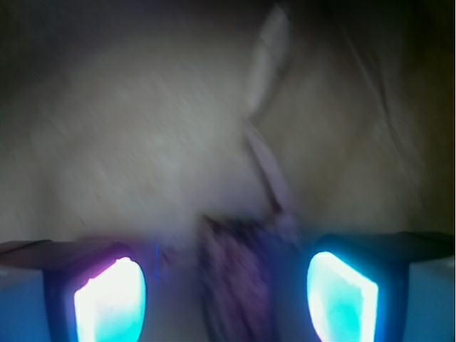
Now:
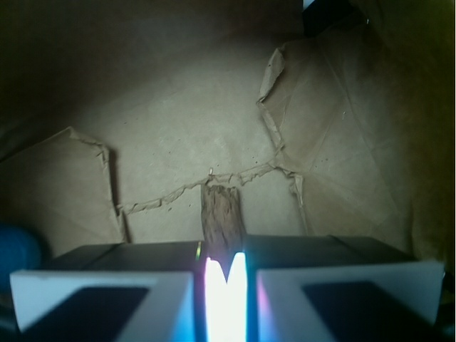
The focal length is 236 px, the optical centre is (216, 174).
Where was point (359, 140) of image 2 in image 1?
[401, 172]
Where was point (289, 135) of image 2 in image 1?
[297, 174]
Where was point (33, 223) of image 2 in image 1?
out of view
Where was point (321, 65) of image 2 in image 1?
[343, 49]
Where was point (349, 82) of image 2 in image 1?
[388, 79]
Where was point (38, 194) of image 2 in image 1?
out of view
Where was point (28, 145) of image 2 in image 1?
out of view
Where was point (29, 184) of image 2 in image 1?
out of view
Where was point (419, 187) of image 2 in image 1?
out of view
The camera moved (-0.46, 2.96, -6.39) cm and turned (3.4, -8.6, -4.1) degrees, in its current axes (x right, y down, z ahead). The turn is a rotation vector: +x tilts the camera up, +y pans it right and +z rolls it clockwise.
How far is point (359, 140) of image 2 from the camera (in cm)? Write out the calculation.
Same point in image 1: (401, 172)
Lens distortion: too large to triangulate
Depth: about 13.5 cm
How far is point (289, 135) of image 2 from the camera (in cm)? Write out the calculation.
Same point in image 1: (297, 174)
Lens distortion: small
Corrected for the turn = (297, 174) rotated by (-3.4, 8.6, 4.1) degrees = (339, 196)
Disparity in y = 196 - 135 = 61 px
Pixels from centre = 196 - 174 = 22 px
Depth = (focal length * move down - pixels from centre * move ahead) / disparity = (236 * 2.96 - 22 * (-6.39)) / 61 = (698.56 - (-140.58)) / 61 = 839.14 / 61 = 13.8 cm
